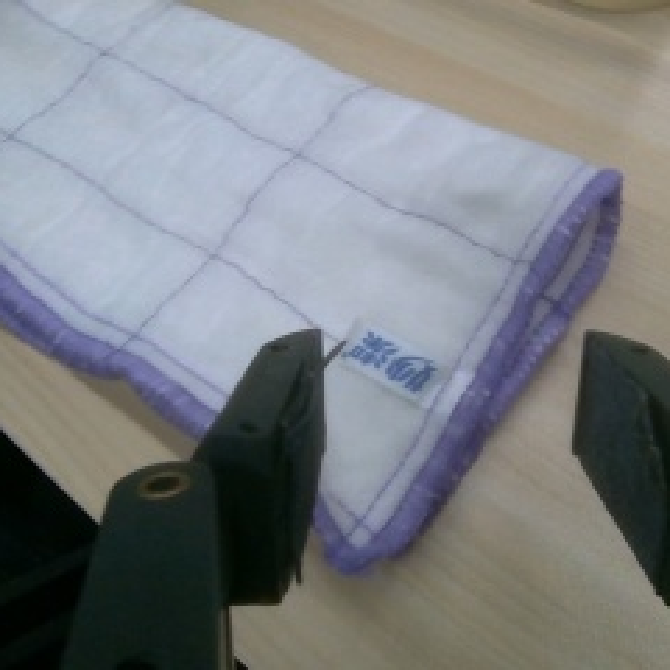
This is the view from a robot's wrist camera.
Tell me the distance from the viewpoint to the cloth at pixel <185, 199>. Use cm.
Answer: That's 19.9 cm.
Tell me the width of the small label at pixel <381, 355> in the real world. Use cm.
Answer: I'd say 1.4 cm.
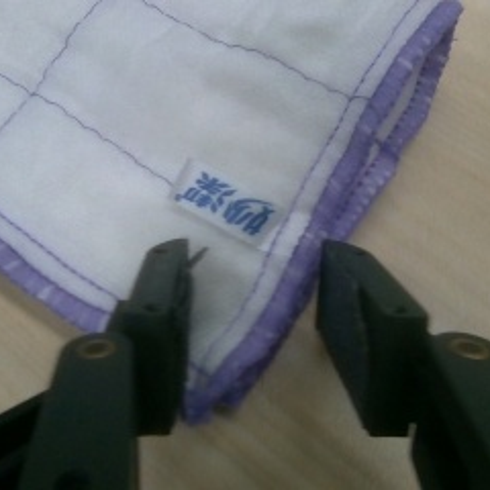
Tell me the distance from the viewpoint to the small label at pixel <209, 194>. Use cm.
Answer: That's 11.6 cm.
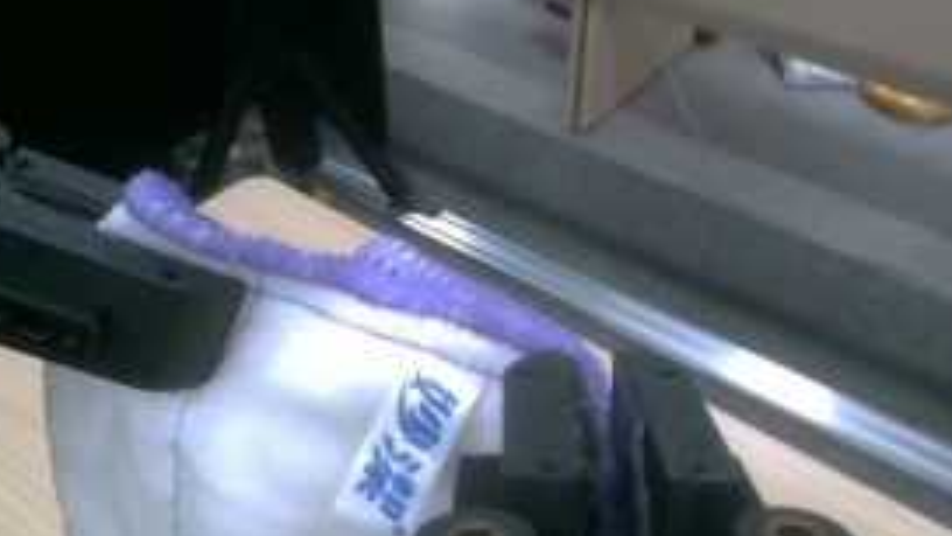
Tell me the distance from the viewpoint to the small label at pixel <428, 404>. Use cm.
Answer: That's 12.6 cm.
